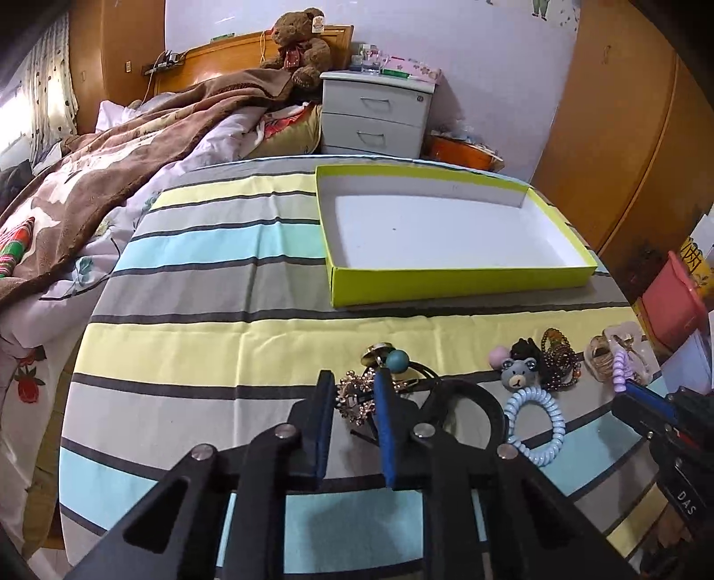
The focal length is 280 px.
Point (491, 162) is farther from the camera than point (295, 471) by 36.3 in.
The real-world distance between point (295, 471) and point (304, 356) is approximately 3.7 in.
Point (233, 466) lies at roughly 2.5 in from the camera.
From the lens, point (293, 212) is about 9.5 in away.
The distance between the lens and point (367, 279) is 6.3 in.
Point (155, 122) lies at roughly 25.9 in from the camera.
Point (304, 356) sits 6.1 in from the camera.
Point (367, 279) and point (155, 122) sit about 44.8 in from each other.
